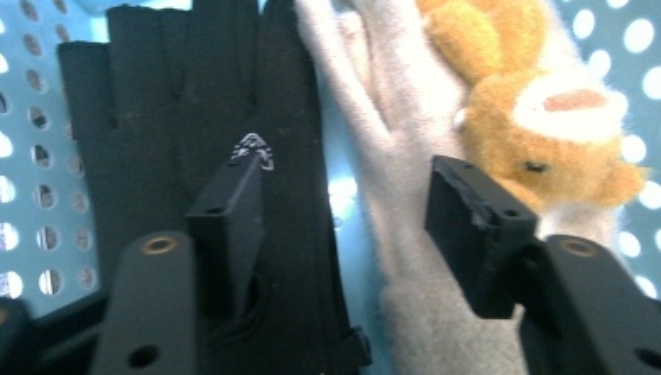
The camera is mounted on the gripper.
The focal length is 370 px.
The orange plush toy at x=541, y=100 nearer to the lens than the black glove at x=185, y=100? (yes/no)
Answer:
Yes
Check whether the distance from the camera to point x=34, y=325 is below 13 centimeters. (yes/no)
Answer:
Yes
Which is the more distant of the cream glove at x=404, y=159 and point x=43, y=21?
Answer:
point x=43, y=21
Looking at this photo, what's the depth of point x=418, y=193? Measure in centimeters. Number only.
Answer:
11.9
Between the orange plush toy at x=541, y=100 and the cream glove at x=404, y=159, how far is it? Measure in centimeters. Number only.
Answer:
4.1
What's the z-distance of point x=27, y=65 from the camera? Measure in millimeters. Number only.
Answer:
134
